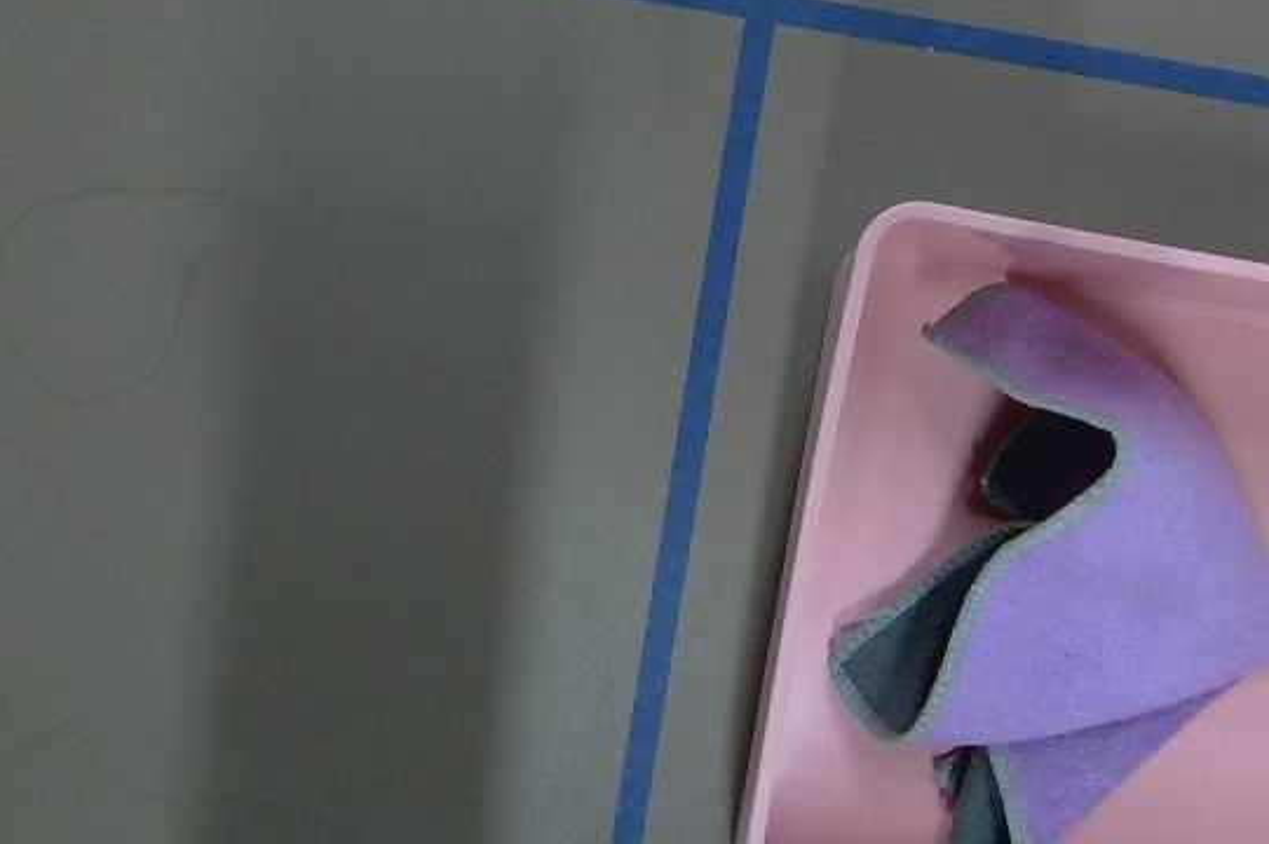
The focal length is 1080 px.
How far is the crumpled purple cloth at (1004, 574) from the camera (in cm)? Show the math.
True size ≈ 14.3 cm
Opposite edges: (841, 698), (1205, 422)
Apparent size = √((1205 − 841)² + (698 − 422)²) = 457 px
Distance = focal length × true size ÷ apparent size = 1080 × 14.3 ÷ 457 = 33.8 cm
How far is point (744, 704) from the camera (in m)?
0.362
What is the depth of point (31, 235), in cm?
34.8
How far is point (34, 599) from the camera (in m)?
0.351
